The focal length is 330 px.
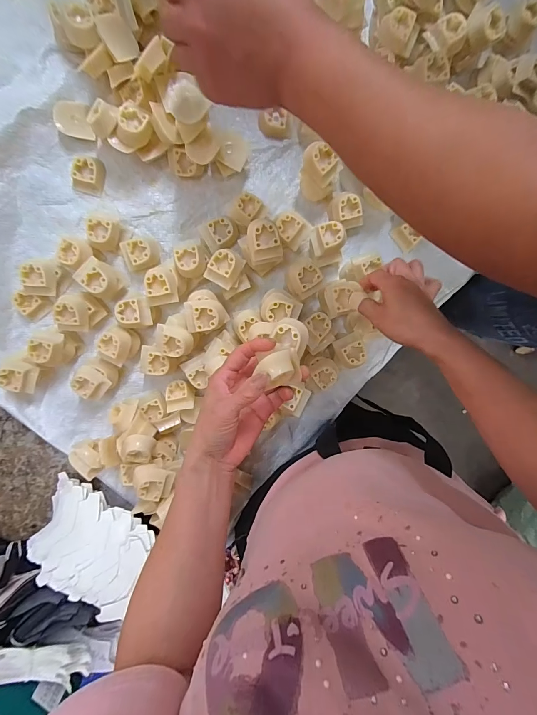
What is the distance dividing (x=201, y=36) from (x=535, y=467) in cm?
43.7

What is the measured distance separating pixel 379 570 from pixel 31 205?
0.551 metres

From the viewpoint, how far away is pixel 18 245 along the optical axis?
43.3cm

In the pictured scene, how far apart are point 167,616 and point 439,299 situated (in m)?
0.497

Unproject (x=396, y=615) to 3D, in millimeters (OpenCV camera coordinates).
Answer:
(68, 136, 173)

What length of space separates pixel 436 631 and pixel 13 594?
543 mm

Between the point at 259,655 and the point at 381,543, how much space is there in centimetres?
9.5

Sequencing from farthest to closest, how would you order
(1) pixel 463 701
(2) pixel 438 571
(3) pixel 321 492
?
(3) pixel 321 492, (2) pixel 438 571, (1) pixel 463 701

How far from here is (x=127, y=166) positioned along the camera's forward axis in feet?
1.420

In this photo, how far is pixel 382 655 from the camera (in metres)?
0.165

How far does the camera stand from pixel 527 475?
0.280 m

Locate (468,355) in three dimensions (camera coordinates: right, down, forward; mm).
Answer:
(180, -2, 295)

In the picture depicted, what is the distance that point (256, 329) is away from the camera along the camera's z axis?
396mm

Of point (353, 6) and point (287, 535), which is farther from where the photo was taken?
point (353, 6)

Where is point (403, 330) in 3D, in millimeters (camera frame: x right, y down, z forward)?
(135, -27, 327)

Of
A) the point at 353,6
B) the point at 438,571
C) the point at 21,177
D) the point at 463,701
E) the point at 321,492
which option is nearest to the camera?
the point at 463,701

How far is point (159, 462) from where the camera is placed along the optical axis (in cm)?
43.5

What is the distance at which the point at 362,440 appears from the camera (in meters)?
0.416

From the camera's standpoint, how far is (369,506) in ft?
0.823

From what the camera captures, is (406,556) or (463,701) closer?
(463,701)

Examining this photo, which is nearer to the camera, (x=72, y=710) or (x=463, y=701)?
(x=463, y=701)

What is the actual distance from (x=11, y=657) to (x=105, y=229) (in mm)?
573

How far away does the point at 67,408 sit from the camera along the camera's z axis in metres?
0.468
